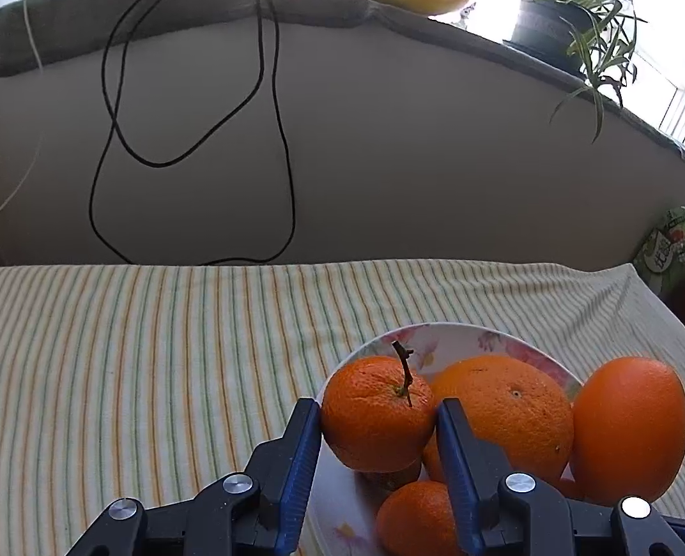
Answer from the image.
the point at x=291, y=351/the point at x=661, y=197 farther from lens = the point at x=661, y=197
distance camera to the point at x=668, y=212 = 61.8 centimetres
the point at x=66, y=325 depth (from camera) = 19.3 centimetres
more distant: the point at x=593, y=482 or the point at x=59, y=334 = the point at x=59, y=334
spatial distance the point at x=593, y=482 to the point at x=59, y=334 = 29.1 centimetres
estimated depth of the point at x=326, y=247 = 51.8 centimetres
